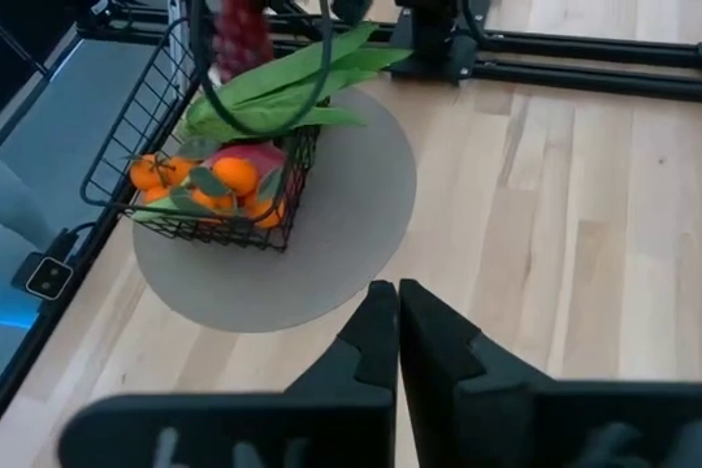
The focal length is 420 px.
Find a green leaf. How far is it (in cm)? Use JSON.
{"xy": [207, 182], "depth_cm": 40.8}
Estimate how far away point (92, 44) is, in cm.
219.6
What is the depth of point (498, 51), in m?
0.58
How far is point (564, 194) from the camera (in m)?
0.48
